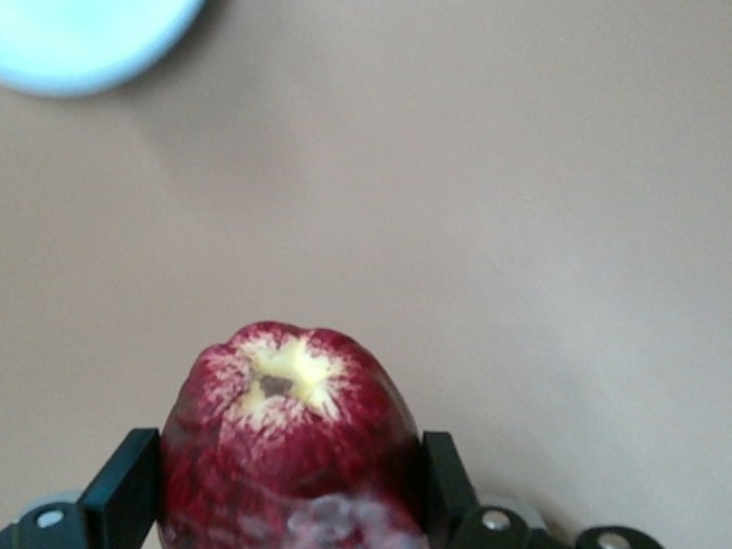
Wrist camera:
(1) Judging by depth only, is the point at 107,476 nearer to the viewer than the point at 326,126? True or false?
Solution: True.
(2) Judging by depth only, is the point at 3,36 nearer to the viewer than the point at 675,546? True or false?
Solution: True.
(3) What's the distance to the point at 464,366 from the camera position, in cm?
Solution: Along the camera's viewing axis, the point at 464,366 is 37.2 centimeters out.
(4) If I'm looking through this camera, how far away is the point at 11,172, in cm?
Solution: The point at 11,172 lies at roughly 35.4 centimeters from the camera.
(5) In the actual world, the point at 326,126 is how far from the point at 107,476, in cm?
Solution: The distance separating the point at 326,126 and the point at 107,476 is roughly 24.7 centimeters.
